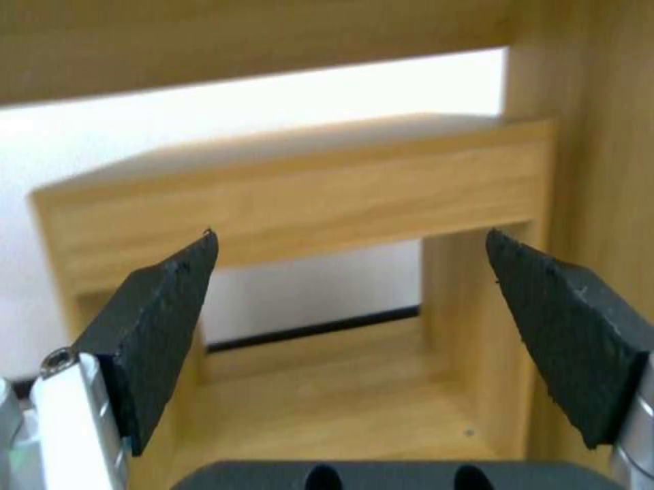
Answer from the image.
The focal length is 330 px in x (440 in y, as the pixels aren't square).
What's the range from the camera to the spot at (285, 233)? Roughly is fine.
I'd say 35 cm.
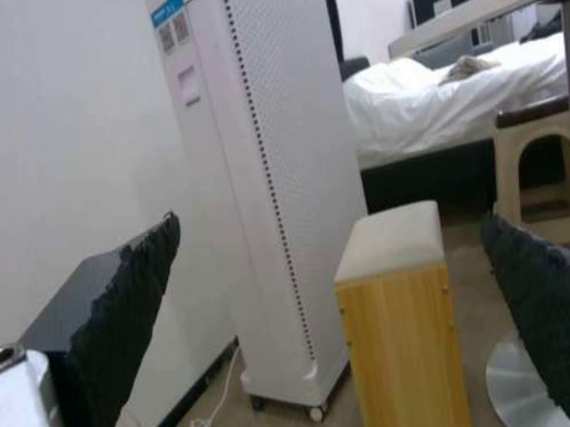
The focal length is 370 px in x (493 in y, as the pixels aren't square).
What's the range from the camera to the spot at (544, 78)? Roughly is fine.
I'd say 157 cm.
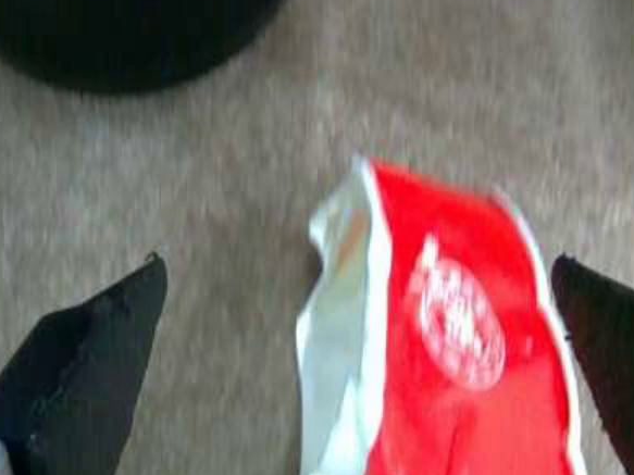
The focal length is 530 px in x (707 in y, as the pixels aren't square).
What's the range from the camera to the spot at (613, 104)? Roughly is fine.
I'd say 34 cm.
